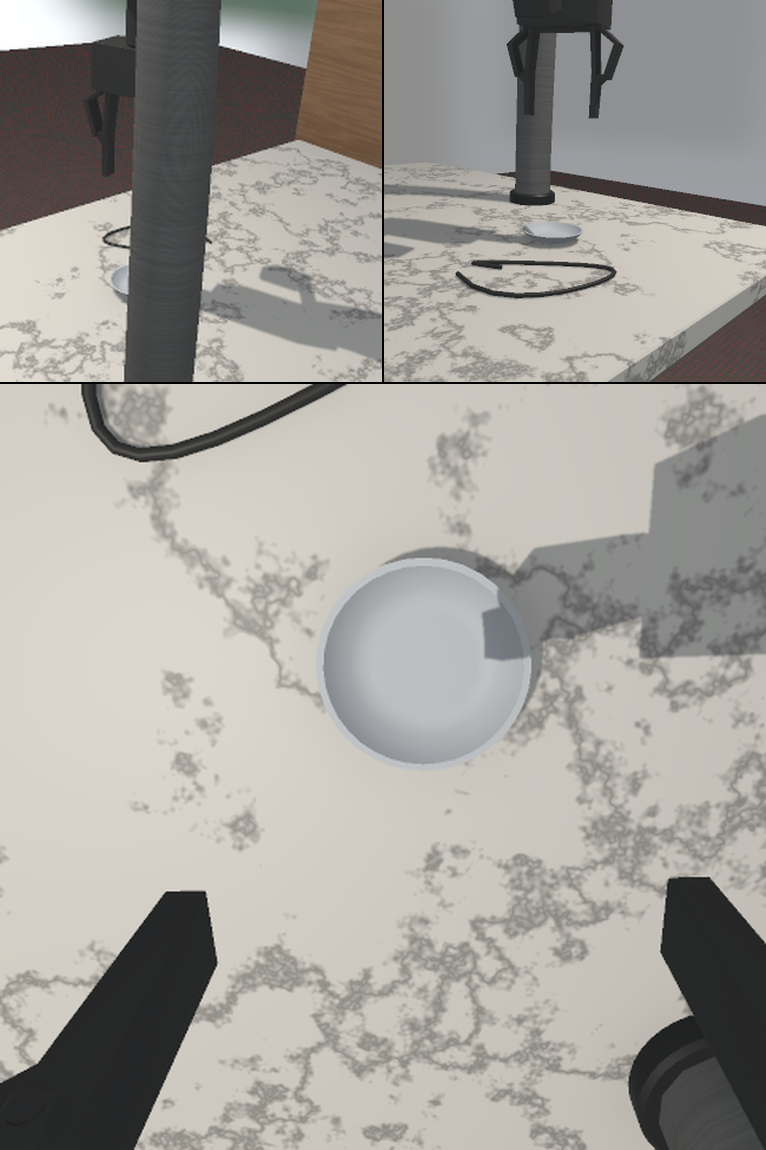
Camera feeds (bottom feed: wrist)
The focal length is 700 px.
### At what distance from the camera does the bowl at (x=423, y=664) appear? Use centimeters. Leave out the unit.
29.4

### Work out which of the spot at (x=485, y=1045) and the spot at (x=18, y=444) is closer to the camera.
spot at (x=18, y=444)

### Between the spot at (x=511, y=1019) and the spot at (x=367, y=424), which is at greater depth?
spot at (x=511, y=1019)

### Estimate depth: the spot at (x=728, y=487). Use centimeters. Leave out the unit.
26.7

### Tell me the distance between the bowl at (x=423, y=664) and the spot at (x=485, y=1045). Use centimeters. Leave out the unit.
20.7

### What's the camera's distance to the spot at (x=286, y=652)? Use centimeters. Leave out the unit.
29.9

